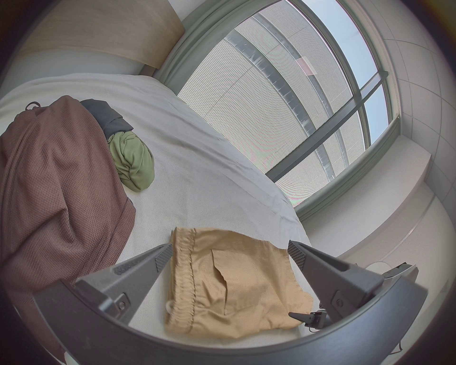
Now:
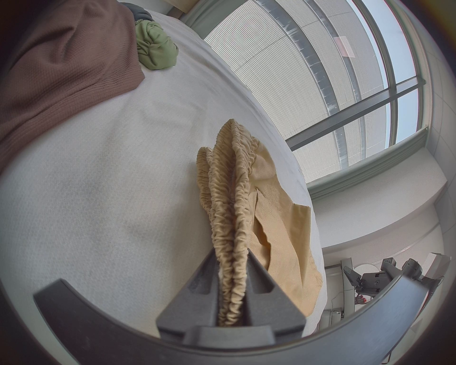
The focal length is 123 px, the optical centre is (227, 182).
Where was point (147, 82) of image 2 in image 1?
[139, 212]
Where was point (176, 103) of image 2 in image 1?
[164, 222]
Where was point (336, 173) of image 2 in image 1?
[321, 190]
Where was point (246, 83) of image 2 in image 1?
[222, 130]
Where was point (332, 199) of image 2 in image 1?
[324, 214]
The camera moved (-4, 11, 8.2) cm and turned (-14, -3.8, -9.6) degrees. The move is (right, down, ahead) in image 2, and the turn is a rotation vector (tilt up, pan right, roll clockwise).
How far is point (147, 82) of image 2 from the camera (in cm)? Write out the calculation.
Match in image 1: (139, 212)
Lens distortion: too large to triangulate
Depth ≈ 11.4 cm
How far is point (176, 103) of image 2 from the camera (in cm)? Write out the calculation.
Match in image 1: (164, 222)
Lens distortion: too large to triangulate
Depth ≈ 14.2 cm
